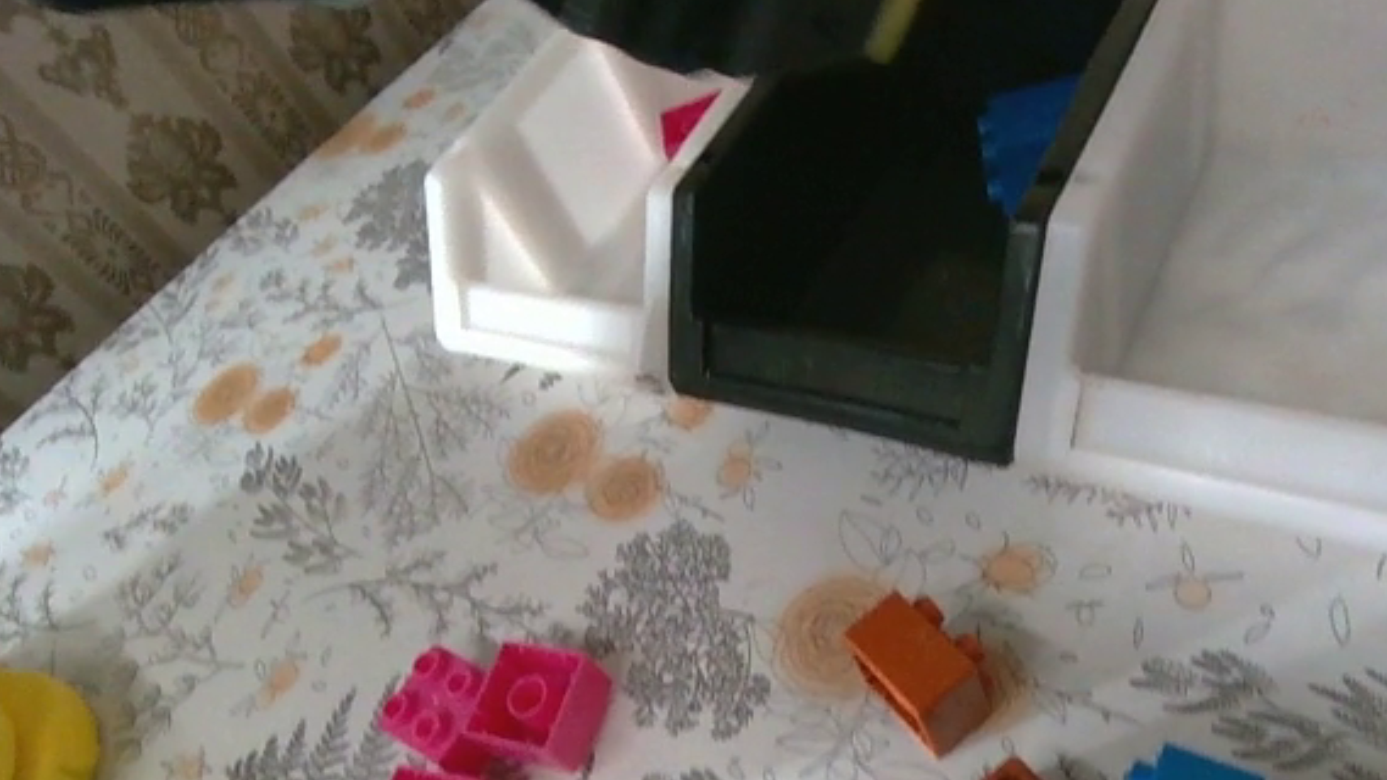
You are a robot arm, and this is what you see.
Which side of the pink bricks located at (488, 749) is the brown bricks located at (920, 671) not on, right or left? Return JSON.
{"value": "left"}

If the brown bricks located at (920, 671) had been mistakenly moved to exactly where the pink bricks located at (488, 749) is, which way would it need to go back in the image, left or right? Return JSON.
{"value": "right"}

